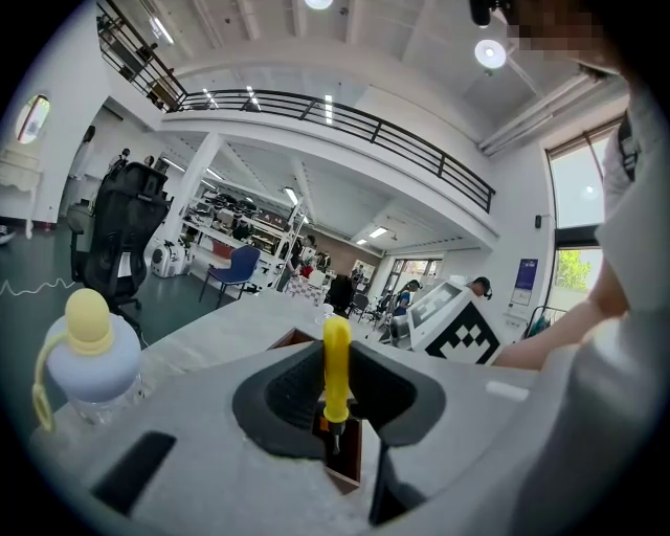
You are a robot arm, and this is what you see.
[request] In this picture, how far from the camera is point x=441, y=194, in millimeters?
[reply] About 2082 mm from the camera.
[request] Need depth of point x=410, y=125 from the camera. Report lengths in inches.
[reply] Close to 91.6 in.
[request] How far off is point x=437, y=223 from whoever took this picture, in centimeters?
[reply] It's 301.8 cm away.
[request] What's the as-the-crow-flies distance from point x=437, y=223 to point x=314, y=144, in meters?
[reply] Looks like 2.843 m.
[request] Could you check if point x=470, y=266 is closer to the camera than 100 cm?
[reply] No
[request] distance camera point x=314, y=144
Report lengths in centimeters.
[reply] 199.5 cm.
